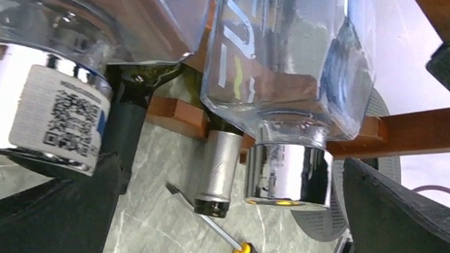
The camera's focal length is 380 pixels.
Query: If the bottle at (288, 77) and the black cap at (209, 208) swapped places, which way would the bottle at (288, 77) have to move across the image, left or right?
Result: Left.
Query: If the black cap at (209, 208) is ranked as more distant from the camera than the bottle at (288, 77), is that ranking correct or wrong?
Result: Correct.
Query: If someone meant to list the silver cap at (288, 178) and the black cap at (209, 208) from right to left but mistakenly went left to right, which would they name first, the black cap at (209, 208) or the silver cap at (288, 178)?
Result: The black cap.
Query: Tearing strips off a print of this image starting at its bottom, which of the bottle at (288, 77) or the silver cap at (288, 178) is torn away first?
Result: The silver cap.
